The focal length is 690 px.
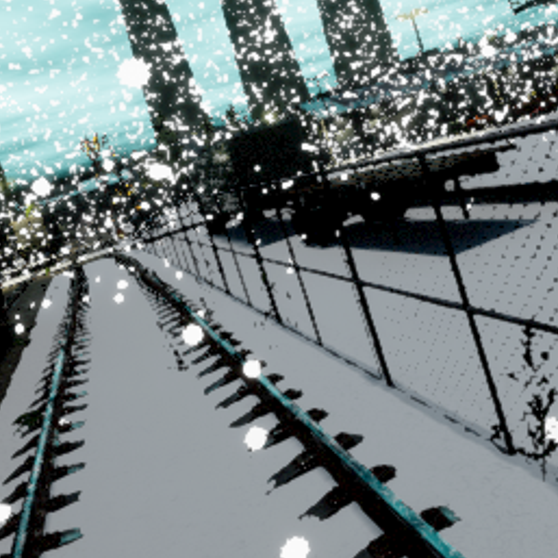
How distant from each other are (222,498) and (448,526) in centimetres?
206

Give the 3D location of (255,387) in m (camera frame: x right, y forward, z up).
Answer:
(-0.17, 7.55, -1.05)

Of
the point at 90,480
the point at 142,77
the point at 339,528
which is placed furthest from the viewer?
the point at 90,480

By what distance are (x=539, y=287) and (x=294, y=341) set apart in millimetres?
3295

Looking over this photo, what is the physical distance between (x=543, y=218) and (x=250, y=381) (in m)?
8.02

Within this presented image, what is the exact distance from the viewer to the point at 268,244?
25049 mm

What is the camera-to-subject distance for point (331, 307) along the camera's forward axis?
10.7 m

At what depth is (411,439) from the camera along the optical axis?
5.15 m

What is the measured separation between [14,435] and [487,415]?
6453 millimetres

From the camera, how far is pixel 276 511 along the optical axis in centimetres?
498

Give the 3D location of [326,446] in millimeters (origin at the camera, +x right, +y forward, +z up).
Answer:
(380, 5130, -1124)

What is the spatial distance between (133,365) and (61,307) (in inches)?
476

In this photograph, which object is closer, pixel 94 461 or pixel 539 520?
pixel 539 520

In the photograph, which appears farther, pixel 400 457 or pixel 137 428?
pixel 137 428

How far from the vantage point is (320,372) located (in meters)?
7.49

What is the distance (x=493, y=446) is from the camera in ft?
15.4

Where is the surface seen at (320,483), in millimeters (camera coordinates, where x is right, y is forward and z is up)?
(335, 5120, -1360)

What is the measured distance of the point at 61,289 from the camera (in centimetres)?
2867

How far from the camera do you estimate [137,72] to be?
3.96 meters

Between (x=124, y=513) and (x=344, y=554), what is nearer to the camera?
(x=344, y=554)

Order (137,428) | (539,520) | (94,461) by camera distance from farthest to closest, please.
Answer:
(137,428) → (94,461) → (539,520)

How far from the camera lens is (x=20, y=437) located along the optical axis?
370 inches

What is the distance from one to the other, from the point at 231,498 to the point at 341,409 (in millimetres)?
1232
